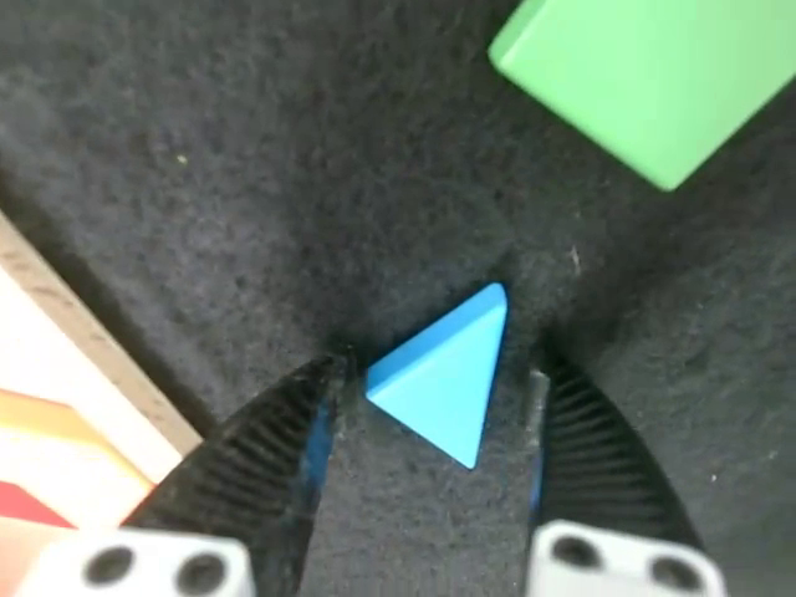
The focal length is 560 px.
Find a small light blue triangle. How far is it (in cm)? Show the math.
Location: (450, 367)
Edges: (386, 355), (493, 377)
Span in pixels = sqrt((493 - 386)^2 + (377 - 355)^2) = 109 px
Actual span: about 2.2 cm
Distance = focal length * actual span / span in pixels = 560 * 2.2 / 109 = 11.3 cm
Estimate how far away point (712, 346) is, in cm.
11.9
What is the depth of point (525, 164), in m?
0.092
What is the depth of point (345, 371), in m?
0.113
